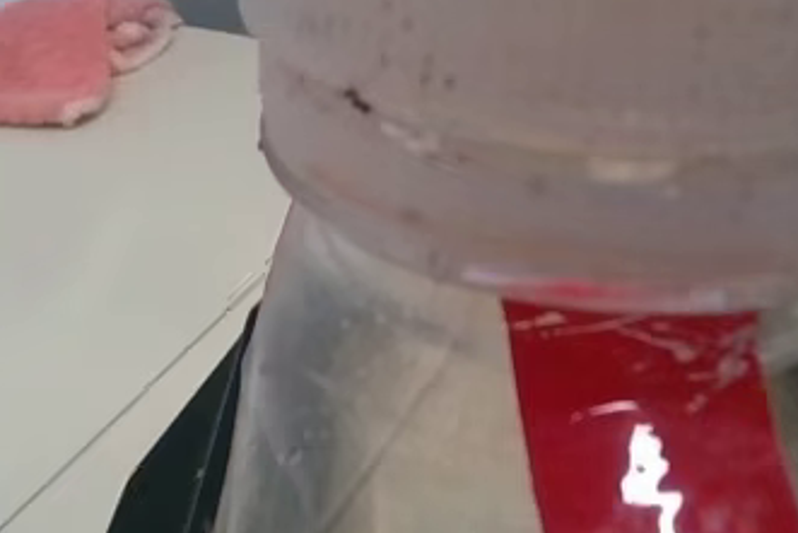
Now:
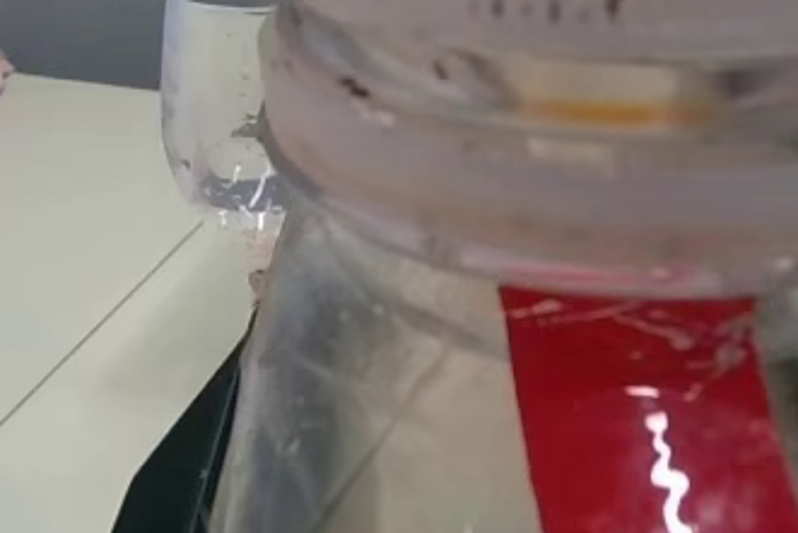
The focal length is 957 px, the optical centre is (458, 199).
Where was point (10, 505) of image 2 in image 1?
hidden
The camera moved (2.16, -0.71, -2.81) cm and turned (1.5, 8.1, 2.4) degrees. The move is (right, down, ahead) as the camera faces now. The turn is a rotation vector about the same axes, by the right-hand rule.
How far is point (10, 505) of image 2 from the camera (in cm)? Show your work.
Match in image 1: hidden, so can't triangulate
Depth ≈ 32.6 cm
